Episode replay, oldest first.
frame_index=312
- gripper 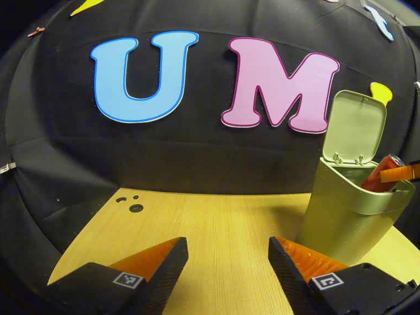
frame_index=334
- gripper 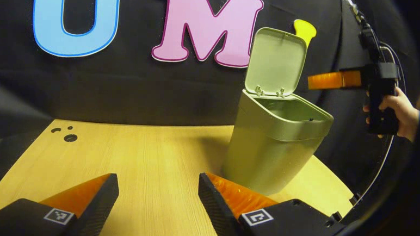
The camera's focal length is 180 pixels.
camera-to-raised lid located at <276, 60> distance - 44.3 cm.
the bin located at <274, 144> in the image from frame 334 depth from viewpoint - 32.3 cm.
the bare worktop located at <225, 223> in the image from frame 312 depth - 50.0 cm.
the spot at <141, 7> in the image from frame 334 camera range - 35.4 cm.
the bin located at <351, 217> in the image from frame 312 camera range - 20.7 cm.
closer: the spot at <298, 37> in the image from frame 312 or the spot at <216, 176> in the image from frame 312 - The spot at <298, 37> in the image from frame 312.
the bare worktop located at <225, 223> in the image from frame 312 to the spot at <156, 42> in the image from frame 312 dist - 62.1 cm.
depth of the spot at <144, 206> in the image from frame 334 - 34.4 cm.
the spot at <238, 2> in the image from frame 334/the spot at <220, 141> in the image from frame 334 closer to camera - The spot at <238, 2> in the image from frame 334.
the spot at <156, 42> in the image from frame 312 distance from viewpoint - 35.2 cm.
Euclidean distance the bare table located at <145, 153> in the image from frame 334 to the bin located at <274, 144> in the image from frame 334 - 38.8 cm.
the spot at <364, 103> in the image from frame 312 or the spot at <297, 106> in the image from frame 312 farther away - The spot at <297, 106> in the image from frame 312.
